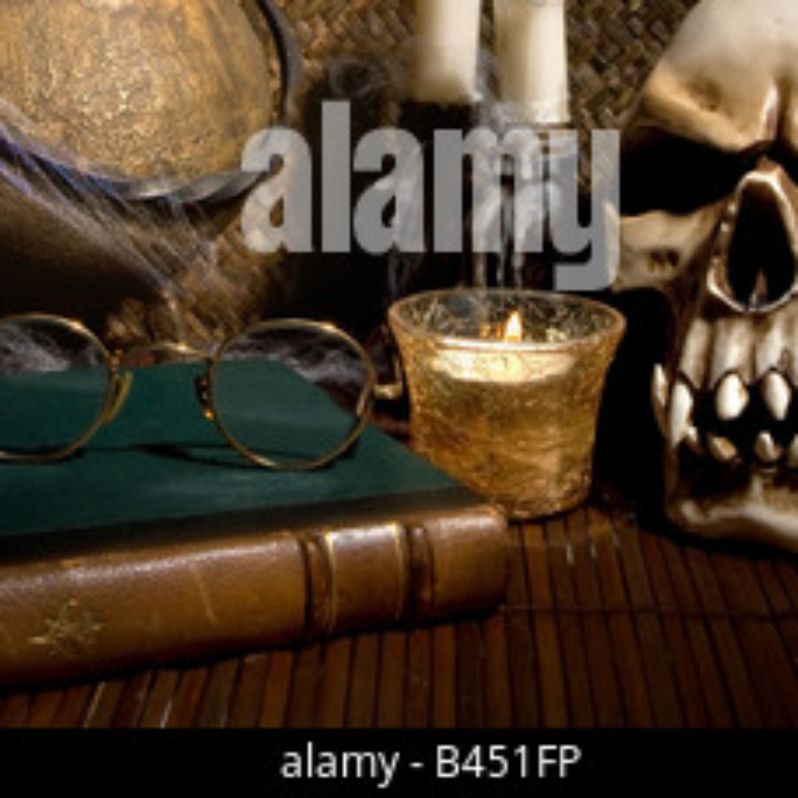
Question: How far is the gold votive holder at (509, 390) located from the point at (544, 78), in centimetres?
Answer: About 9.1 cm.

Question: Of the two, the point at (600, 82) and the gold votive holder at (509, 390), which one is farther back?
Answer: The point at (600, 82).

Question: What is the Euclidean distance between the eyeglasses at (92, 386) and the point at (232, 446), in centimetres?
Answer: About 6.9 cm.

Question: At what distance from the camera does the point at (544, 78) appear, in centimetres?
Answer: About 61.9 cm.

